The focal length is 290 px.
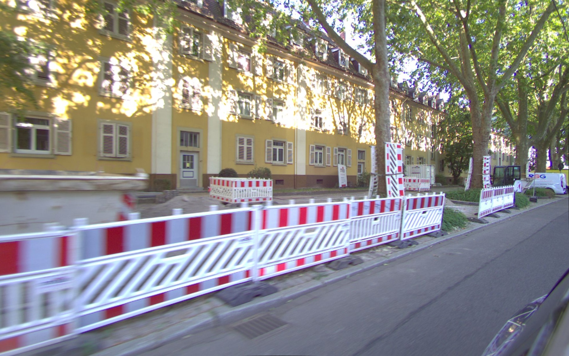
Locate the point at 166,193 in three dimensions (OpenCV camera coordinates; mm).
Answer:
(-4940, 773, 12690)

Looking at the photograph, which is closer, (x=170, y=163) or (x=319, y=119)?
(x=170, y=163)

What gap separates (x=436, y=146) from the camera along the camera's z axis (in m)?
40.6

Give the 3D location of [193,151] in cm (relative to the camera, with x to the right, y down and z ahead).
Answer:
(-516, -133, 1751)

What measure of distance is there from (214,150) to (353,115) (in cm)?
1499

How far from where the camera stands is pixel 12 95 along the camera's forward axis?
480 inches

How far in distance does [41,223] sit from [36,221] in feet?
0.17

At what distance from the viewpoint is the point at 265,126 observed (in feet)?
68.3

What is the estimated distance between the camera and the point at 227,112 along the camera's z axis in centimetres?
1882

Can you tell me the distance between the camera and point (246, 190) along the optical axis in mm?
15567

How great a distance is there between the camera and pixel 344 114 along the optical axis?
26.7 m

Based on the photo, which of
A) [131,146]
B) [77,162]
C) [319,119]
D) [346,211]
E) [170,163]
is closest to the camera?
[346,211]

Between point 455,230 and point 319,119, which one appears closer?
point 455,230

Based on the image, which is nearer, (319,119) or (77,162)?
(77,162)

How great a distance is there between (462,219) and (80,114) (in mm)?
16247

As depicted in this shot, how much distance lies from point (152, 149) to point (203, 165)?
301cm

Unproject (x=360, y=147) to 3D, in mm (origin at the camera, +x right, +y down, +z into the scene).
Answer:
(7706, -2537, 28329)

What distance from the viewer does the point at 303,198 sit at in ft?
51.6

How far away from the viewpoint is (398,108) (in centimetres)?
3301

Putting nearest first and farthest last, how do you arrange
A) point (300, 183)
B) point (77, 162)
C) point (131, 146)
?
point (77, 162) → point (131, 146) → point (300, 183)

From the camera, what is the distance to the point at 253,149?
20119 millimetres

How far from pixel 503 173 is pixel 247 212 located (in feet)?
61.4

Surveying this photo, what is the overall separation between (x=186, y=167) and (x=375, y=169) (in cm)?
1124
